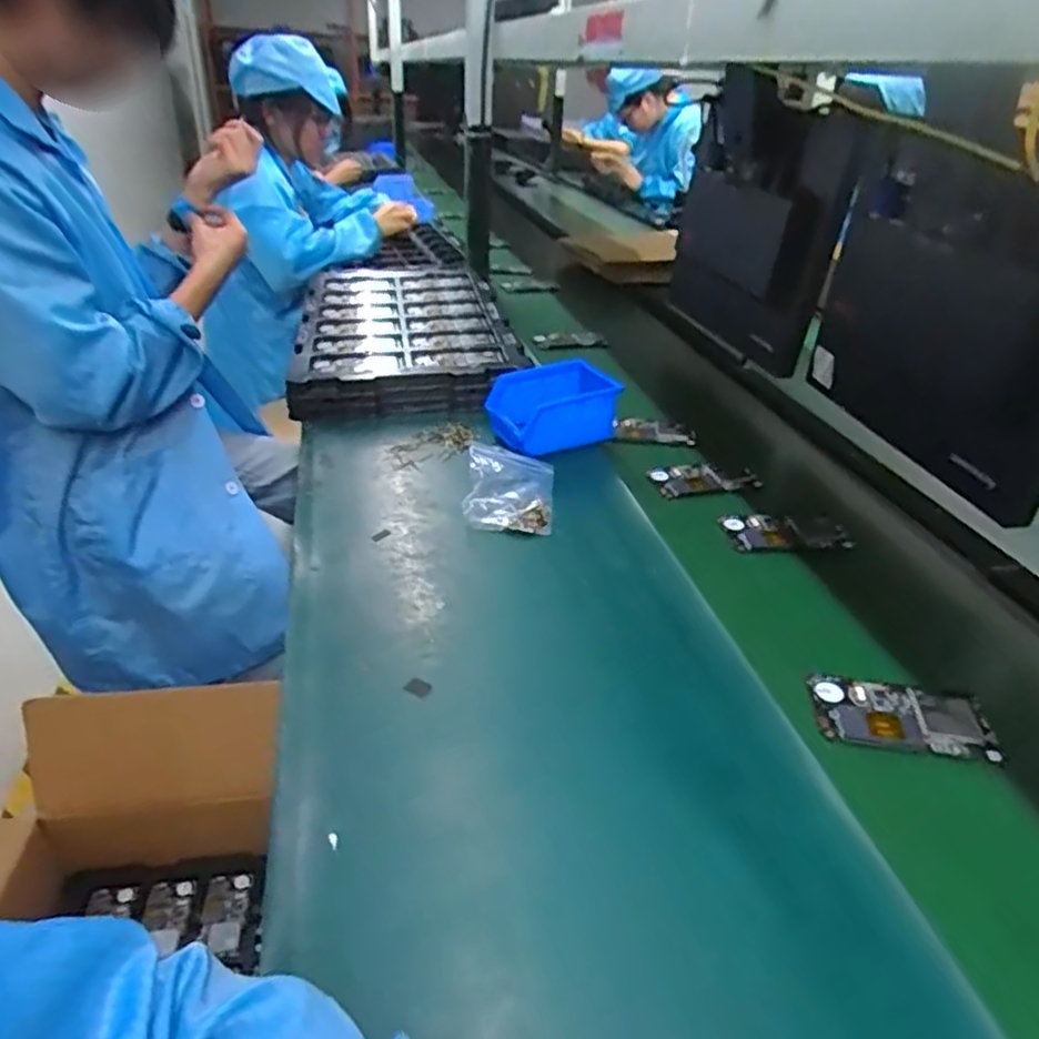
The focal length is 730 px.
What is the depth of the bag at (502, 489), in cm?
78.9
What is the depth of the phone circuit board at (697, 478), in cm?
86.0
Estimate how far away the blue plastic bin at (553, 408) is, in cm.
90.5
